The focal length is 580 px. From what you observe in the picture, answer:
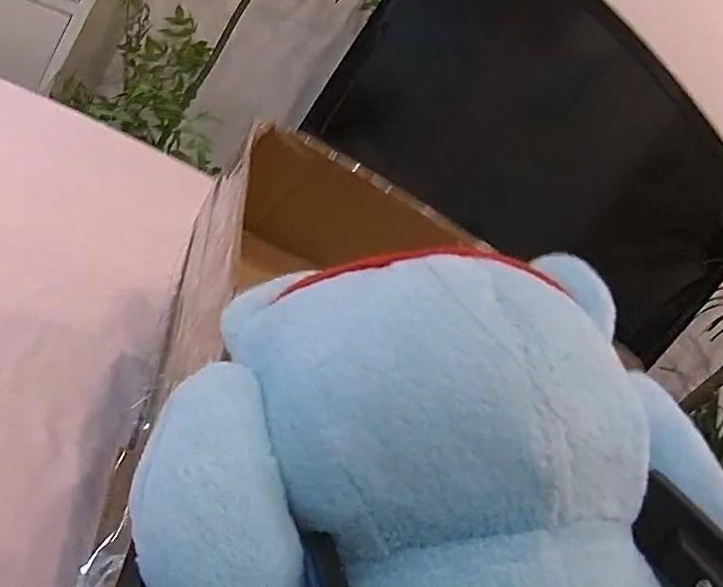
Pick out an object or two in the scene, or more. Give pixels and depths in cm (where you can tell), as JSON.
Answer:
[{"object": "light blue plush toy", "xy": [425, 426], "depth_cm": 10.7}, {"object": "open cardboard box", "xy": [311, 208]}]

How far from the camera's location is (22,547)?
0.179 m

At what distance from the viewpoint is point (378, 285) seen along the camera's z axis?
0.406 feet

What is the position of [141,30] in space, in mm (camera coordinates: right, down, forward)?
(-414, -556, 1039)

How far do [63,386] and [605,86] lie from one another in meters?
1.160

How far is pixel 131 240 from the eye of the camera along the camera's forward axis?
441 mm

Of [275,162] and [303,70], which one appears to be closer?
[275,162]

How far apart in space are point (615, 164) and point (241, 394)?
124.8 centimetres

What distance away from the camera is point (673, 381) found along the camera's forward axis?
156.2 cm

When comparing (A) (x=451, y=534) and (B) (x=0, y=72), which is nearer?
(A) (x=451, y=534)

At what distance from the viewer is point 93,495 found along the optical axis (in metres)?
0.224

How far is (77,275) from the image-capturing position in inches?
13.89

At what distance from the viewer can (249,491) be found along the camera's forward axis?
0.096 metres

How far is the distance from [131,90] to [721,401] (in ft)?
5.426

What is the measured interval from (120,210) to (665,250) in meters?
1.264

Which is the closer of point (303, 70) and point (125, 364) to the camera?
point (125, 364)

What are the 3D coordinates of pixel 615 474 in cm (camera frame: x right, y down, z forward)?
(5.7, 3.6, 11.4)

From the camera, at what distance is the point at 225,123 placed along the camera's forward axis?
3.999 feet
